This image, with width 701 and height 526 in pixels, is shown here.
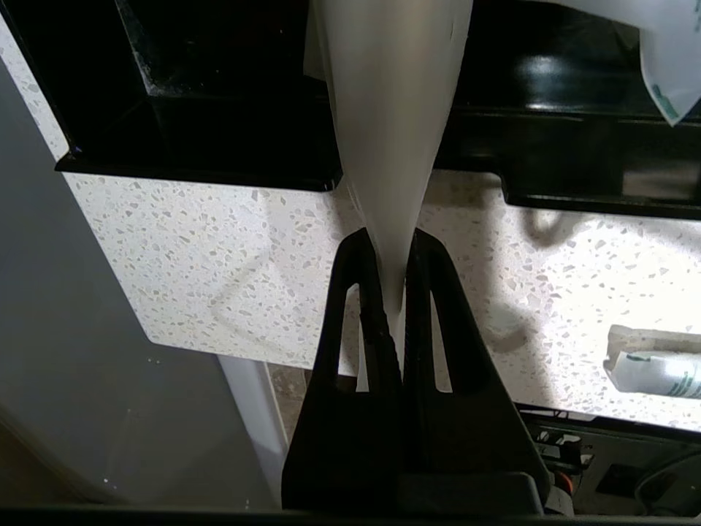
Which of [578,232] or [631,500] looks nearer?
[578,232]

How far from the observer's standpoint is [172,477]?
1147 millimetres

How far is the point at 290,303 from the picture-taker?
24.8cm

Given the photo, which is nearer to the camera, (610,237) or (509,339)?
(610,237)

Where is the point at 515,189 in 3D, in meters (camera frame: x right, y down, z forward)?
(0.040, -0.018, 0.115)

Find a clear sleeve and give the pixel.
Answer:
(395, 131)

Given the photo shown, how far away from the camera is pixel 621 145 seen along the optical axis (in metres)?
0.125

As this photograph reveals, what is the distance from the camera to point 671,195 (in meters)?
0.108

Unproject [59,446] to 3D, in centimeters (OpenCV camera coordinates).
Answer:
(-71.5, 45.0, 116.1)

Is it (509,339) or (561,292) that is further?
(509,339)

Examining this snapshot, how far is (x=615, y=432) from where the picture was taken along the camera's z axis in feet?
1.267

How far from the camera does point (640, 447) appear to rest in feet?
1.273

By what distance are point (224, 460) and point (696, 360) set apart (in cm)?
101.2

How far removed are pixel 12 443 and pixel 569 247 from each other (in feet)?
4.528

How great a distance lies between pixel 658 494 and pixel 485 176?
409 millimetres

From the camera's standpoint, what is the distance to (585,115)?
13.5 centimetres

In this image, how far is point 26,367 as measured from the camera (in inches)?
38.75

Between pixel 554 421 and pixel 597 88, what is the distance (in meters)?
0.340
